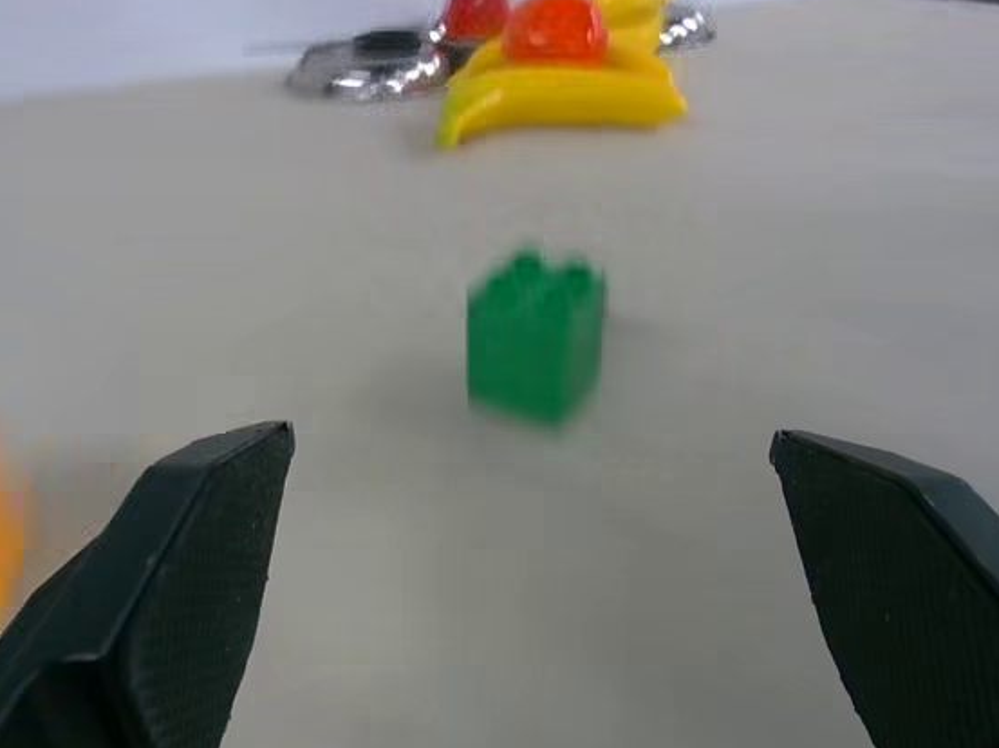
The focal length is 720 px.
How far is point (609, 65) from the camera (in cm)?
45.5
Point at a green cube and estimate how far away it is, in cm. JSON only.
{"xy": [535, 318], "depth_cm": 19.4}
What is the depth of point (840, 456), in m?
0.089
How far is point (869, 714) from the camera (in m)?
0.077
